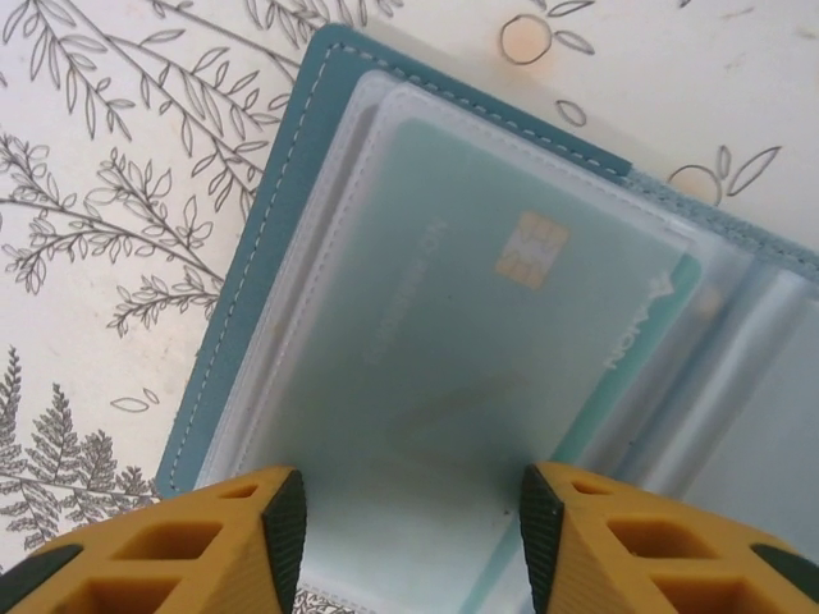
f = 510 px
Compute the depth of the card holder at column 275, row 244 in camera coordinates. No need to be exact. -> 10 cm
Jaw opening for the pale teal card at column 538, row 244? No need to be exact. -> 5 cm
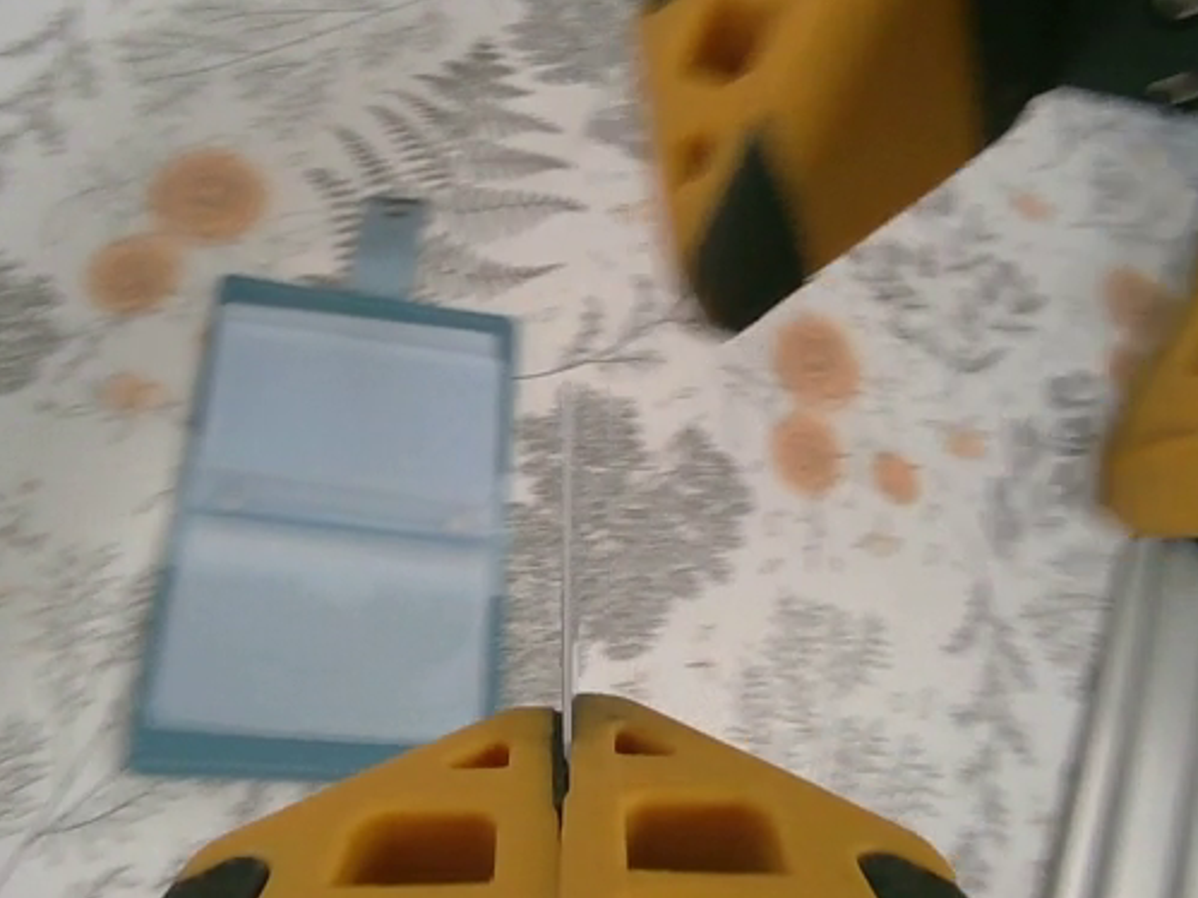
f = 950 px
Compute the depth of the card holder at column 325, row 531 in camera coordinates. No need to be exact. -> 29 cm
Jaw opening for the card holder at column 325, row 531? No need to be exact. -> 10 cm
